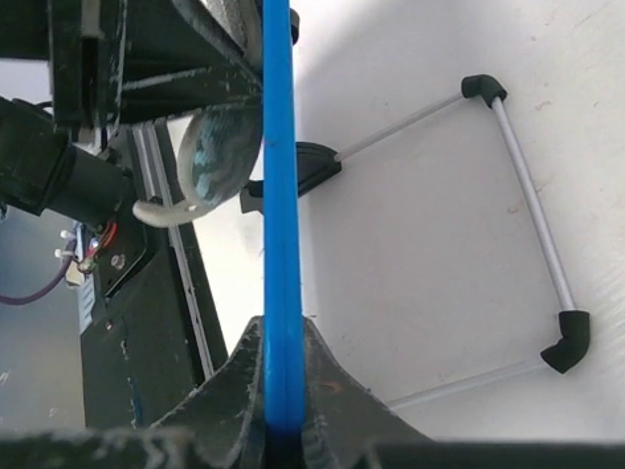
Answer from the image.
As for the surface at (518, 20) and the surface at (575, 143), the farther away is the surface at (518, 20).
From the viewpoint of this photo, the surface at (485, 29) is 312 millimeters away.
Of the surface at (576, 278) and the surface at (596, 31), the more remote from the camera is the surface at (596, 31).
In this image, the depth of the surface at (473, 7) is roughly 324 millimeters.
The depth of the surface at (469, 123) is 295 millimeters.
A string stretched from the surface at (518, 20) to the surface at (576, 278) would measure 144 millimeters.
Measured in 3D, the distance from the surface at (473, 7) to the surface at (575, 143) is 114 millimeters.
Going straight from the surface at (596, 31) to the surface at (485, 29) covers 60 millimeters.
